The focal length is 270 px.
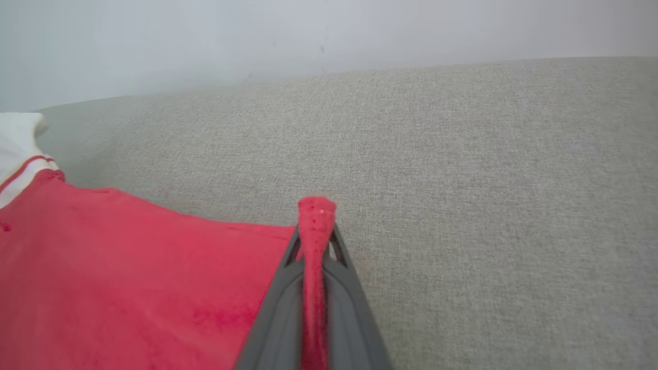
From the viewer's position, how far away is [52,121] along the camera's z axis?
0.36 meters

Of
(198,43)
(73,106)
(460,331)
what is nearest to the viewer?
(460,331)

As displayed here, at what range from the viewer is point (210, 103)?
306 millimetres

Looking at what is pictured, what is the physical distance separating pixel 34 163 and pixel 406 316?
29.5cm

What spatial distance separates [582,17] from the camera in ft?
1.35

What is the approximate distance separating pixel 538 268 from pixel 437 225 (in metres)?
0.06

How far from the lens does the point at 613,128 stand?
7.79 inches

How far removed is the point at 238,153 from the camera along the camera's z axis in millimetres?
238

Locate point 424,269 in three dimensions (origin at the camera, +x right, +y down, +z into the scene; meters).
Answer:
(0.054, 0.048, 0.156)

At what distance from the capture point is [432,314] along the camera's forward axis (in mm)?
143

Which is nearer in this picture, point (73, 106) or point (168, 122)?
point (168, 122)

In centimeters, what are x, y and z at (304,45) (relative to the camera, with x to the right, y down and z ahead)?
(-4.8, -27.0, 52.3)

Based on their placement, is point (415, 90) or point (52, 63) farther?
point (52, 63)

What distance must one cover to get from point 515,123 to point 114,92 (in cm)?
89.3

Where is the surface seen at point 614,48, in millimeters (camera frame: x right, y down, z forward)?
(479, -229, 441)

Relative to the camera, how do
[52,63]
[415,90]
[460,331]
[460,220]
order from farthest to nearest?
1. [52,63]
2. [415,90]
3. [460,220]
4. [460,331]

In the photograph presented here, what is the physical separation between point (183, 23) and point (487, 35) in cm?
56.0

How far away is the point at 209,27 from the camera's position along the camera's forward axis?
514 millimetres

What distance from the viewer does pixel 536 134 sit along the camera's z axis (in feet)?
0.67

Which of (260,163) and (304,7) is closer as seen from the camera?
(260,163)

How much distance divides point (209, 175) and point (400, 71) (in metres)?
0.22

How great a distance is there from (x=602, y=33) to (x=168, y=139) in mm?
657

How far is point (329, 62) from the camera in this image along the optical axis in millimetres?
546
